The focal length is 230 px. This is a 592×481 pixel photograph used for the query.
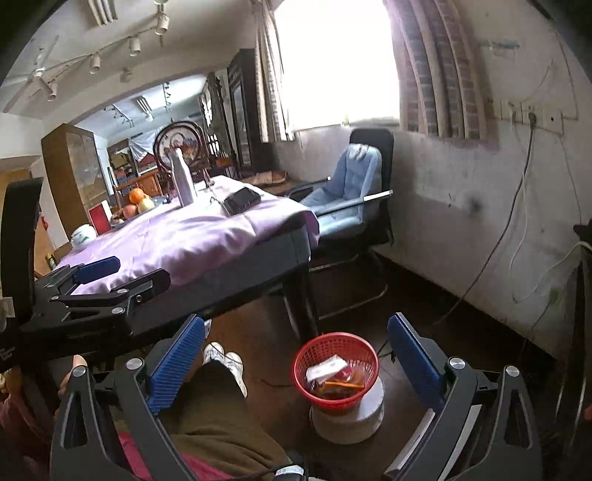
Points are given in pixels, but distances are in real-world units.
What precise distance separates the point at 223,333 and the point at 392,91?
1.556m

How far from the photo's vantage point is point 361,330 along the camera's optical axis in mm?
1086

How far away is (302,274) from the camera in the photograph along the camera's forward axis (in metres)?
0.526

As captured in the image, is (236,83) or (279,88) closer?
(279,88)

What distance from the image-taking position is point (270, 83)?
135.5 centimetres

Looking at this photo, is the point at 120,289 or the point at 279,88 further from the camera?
the point at 279,88

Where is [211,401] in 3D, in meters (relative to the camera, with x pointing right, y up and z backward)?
(-0.174, -0.301, -0.362)

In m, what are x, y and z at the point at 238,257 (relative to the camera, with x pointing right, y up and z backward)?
(-0.107, -0.010, -0.401)

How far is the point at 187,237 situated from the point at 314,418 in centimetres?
68.1

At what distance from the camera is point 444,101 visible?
502mm

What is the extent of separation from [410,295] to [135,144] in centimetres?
607.6

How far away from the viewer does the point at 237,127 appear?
2221 millimetres

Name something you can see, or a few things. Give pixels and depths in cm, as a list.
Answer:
- basket (336, 370): 51.0 cm
- white round stand (347, 417): 50.4 cm

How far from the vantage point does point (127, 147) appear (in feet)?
12.925

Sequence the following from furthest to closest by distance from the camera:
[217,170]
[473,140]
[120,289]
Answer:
[217,170] → [473,140] → [120,289]

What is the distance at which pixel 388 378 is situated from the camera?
814 mm

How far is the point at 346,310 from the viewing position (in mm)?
1212

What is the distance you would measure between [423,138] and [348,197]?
1.733ft
